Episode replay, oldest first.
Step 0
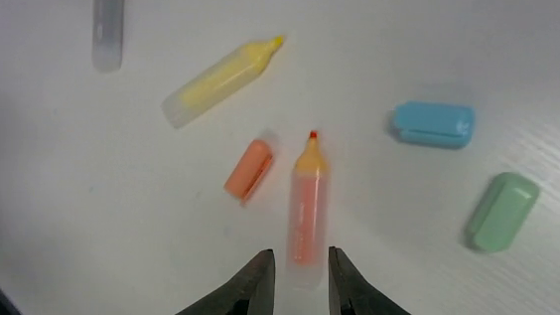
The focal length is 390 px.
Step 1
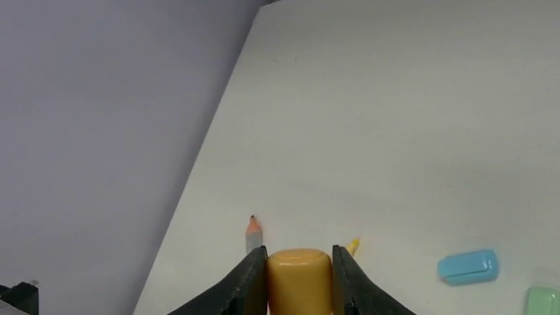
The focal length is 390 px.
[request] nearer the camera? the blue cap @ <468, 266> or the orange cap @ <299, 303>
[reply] orange cap
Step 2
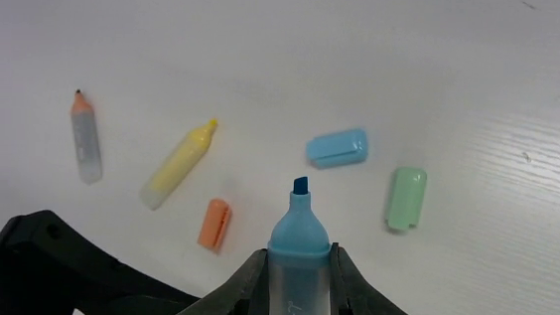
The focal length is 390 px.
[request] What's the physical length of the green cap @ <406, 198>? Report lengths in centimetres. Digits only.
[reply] 5
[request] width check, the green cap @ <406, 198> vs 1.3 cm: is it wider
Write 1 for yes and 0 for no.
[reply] 1
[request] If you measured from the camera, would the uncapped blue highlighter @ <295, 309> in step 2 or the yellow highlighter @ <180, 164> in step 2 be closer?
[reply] uncapped blue highlighter
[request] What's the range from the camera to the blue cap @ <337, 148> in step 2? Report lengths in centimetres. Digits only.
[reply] 30
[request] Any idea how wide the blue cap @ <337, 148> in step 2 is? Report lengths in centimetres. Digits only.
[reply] 3
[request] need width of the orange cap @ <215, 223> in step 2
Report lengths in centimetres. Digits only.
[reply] 2
